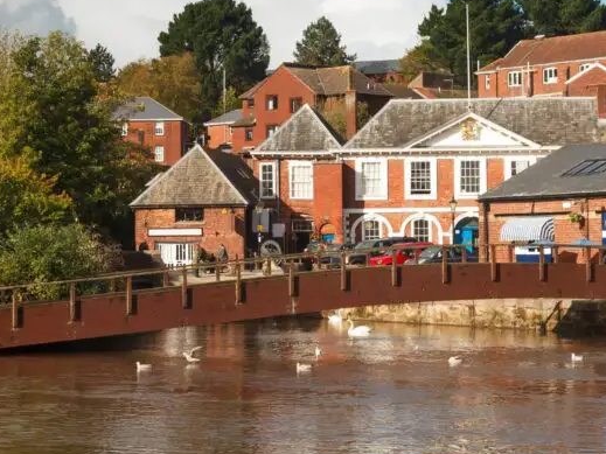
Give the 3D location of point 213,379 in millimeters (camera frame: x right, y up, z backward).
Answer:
(-2200, -3729, -33369)

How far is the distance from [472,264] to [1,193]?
71.0 ft

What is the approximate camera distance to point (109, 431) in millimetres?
25343

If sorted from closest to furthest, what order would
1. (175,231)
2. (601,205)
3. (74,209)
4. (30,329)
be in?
(30,329), (601,205), (74,209), (175,231)

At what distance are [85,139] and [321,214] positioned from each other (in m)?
16.3

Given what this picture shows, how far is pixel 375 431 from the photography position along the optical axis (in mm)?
25433

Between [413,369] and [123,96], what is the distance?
139ft

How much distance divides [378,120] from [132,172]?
1465 cm

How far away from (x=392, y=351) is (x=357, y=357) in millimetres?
2035

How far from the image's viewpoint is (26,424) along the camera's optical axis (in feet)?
85.2

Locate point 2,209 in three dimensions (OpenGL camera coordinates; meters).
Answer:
(-11.63, 0.67, -52.24)

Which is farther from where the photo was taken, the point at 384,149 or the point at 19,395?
the point at 384,149

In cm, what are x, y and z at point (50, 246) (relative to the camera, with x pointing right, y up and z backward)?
(-709, -56, -3800)

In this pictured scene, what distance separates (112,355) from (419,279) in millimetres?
9090

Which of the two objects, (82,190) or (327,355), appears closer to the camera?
(327,355)

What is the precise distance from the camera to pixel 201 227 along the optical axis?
233 feet

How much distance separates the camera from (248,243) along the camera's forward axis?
237 feet

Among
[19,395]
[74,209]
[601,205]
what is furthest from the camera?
[74,209]

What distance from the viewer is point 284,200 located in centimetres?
7376

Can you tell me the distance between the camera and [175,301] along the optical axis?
36036mm

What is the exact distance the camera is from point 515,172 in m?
70.8

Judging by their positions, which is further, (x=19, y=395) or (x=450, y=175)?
(x=450, y=175)

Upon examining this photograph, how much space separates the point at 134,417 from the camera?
26969 millimetres
